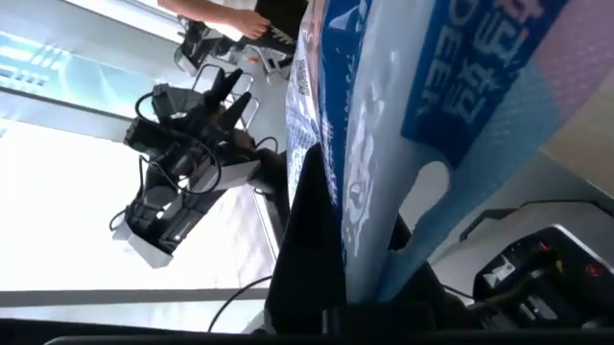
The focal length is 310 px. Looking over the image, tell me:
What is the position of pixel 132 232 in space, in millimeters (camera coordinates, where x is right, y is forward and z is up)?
(-367, 662, -131)

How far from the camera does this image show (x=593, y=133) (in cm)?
39.0

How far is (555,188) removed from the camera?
98.3 cm

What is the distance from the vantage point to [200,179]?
0.619 m

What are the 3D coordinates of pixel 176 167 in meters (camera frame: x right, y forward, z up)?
(-0.250, 0.603, 0.007)

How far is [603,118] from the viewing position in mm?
383

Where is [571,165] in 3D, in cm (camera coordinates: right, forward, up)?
(34.5, 40.3, 0.7)

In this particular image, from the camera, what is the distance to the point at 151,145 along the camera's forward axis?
0.573m

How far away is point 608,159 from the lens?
1.221ft

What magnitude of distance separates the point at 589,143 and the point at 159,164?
670mm

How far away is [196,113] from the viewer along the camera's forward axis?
59.1cm

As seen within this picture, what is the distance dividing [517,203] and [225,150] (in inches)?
40.16

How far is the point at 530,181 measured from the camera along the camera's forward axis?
3.481 feet

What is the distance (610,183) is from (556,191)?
2.467 feet

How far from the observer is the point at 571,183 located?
95.0 cm
